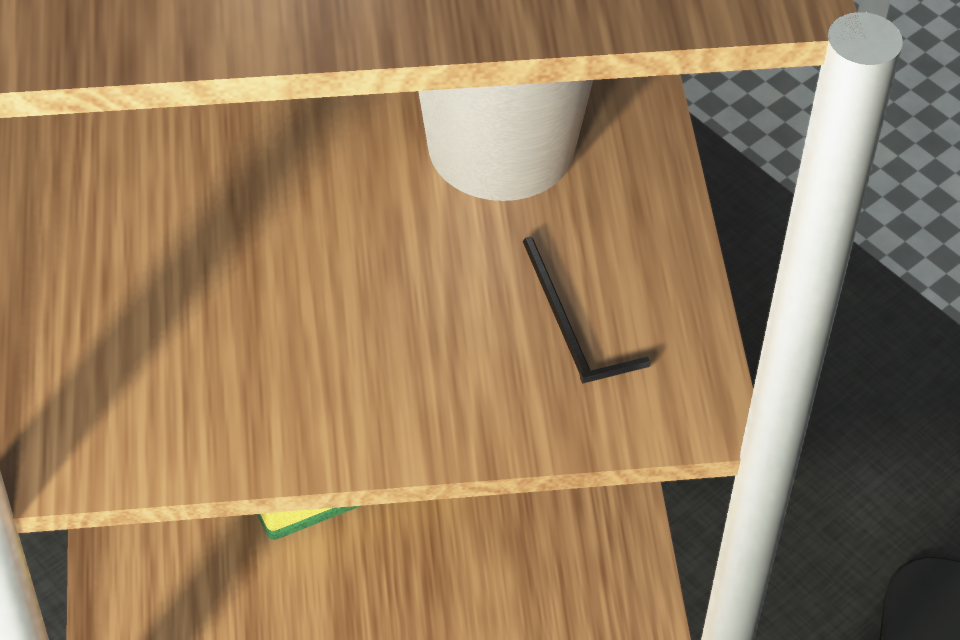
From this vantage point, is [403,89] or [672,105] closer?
[403,89]

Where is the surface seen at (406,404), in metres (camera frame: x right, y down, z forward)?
(-0.023, 0.027, 0.671)

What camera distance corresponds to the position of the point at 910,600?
1051 millimetres

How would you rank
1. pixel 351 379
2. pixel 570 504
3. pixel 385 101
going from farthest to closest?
1. pixel 570 504
2. pixel 385 101
3. pixel 351 379

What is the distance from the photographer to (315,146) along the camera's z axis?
0.738 m

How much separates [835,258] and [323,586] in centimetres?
33.7

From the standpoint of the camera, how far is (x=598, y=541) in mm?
856

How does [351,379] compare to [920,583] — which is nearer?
[351,379]

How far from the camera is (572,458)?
2.163ft

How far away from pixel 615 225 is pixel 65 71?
0.261 metres

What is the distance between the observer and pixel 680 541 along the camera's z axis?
1081 mm

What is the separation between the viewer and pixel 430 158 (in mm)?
735

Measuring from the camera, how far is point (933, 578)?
105.9 centimetres

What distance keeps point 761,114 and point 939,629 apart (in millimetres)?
1465

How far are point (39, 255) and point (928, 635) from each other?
52.8cm

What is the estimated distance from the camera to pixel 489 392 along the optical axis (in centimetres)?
67.4

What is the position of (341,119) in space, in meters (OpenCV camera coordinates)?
(-0.049, -0.071, 0.746)
